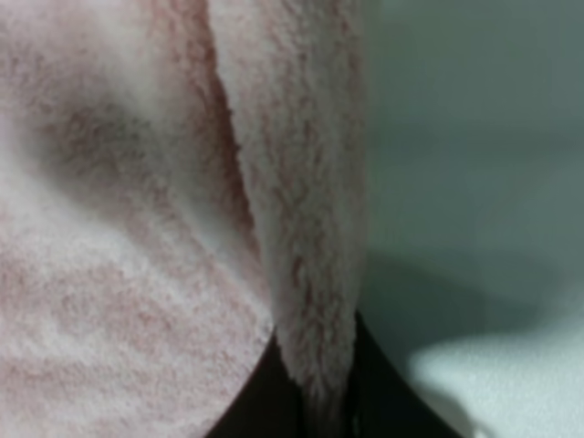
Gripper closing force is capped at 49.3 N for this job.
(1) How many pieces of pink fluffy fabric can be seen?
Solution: Just one.
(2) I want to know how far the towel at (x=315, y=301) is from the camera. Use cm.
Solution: Somewhere near 9.7 centimetres.
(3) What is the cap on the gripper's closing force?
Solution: The closing force is capped at 49.3 N.
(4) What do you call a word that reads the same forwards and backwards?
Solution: It is called a palindrome.
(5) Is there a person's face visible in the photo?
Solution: No, there is no face in view.
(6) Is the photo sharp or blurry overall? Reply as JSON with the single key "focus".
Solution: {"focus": "blurry"}
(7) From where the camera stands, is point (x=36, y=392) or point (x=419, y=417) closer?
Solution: I'd say point (x=419, y=417).
